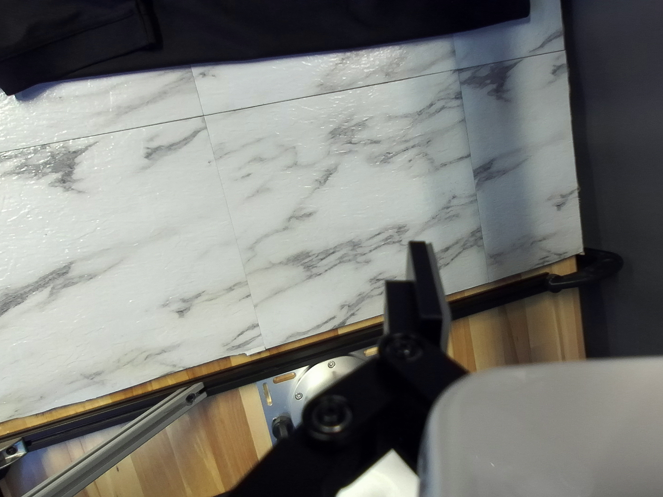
Give the depth of the spot at column 608, row 279 relative to the camera. Answer: 26.6 in.
Of the spot at column 283, row 222 and the spot at column 610, row 396, which one is farther from the camera? Answer: The spot at column 283, row 222.
The spot at column 72, row 359 further away than the spot at column 332, row 392? Answer: Yep.
What is the true 3D distance from the spot at column 283, row 222 to the spot at column 421, row 57? Answer: 10.0 in.
Tell me the distance between the camera and the spot at column 252, row 127. Answer: 21.3 in.
Compute the depth of the spot at column 421, row 57 in camera coordinates. Answer: 22.4 in.
